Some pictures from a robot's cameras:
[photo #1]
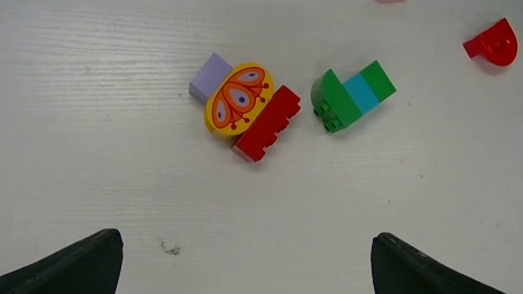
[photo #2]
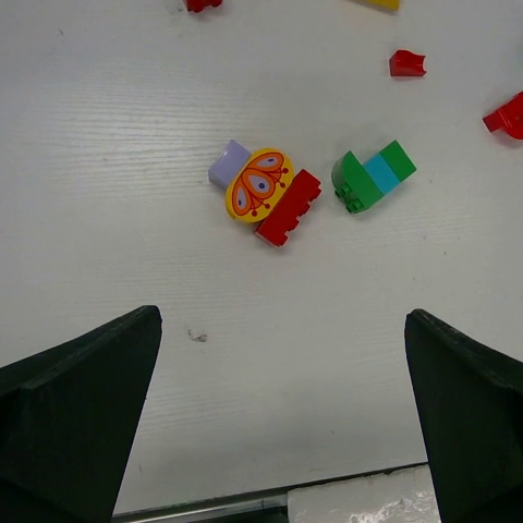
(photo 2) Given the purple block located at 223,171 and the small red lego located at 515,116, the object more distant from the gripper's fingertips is the small red lego.
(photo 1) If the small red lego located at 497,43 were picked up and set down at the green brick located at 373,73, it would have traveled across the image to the left.
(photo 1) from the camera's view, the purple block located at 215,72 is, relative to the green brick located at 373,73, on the left.
